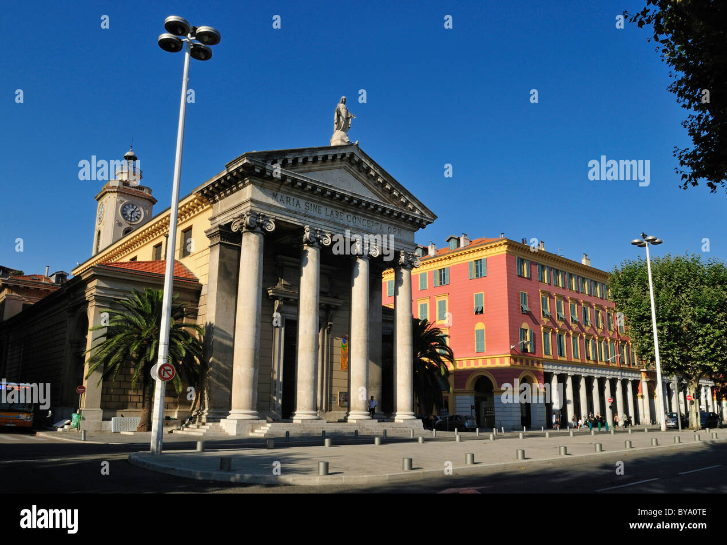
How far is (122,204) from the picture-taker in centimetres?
6052

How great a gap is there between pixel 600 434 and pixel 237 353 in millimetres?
23244

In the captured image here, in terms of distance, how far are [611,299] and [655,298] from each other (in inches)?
162

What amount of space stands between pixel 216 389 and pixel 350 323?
7951 mm

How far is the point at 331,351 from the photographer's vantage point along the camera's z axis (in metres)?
33.2

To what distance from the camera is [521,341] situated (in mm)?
49288

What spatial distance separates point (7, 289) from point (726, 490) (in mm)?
64681

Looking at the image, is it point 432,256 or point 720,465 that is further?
point 432,256

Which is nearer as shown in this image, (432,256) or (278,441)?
(278,441)

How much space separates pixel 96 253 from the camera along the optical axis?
55331 mm

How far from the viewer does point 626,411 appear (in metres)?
62.9

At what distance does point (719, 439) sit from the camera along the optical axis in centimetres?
2882

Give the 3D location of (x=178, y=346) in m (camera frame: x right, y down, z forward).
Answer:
(-8.32, 3.32, 24.95)

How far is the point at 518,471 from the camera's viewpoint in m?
14.1

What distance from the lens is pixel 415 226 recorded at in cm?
3425

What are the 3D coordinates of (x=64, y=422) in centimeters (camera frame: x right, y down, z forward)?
(-1509, 760, 2801)

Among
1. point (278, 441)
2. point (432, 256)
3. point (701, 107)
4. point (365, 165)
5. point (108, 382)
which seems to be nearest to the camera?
point (701, 107)

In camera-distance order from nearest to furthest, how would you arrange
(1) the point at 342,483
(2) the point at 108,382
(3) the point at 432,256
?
(1) the point at 342,483, (2) the point at 108,382, (3) the point at 432,256

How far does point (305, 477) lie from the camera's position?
11.4 meters

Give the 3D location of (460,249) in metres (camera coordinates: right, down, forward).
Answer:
(9.46, -2.23, 53.91)

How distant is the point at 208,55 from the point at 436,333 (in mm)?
25596

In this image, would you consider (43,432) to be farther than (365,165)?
No

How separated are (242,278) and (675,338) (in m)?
35.3
